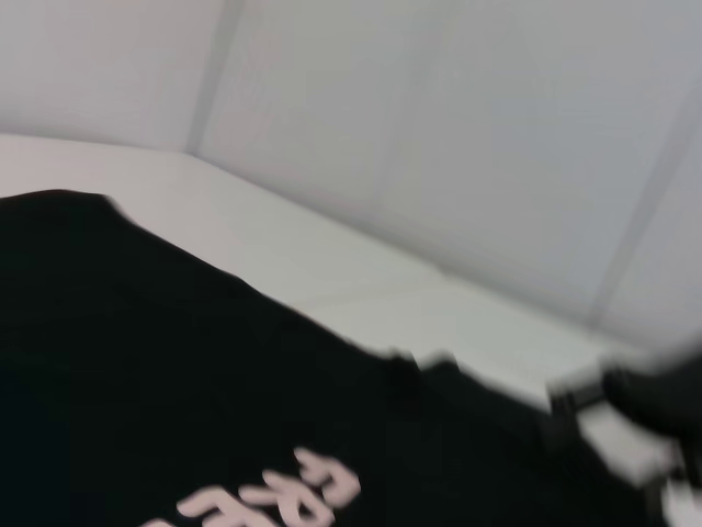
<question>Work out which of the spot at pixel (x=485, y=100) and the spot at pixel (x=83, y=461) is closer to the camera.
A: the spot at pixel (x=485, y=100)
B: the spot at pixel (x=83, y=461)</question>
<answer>B</answer>
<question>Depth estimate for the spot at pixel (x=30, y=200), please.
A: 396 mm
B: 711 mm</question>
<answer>B</answer>
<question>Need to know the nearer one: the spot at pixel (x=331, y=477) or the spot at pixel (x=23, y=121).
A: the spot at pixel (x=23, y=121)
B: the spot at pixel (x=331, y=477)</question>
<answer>B</answer>
